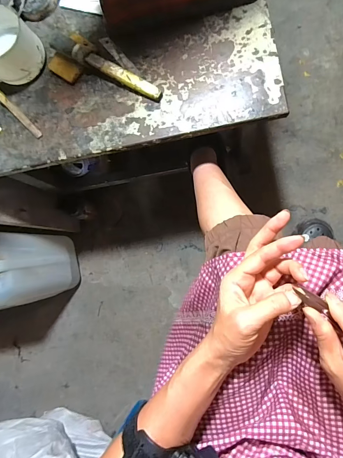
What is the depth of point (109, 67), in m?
0.437
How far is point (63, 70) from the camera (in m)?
0.465
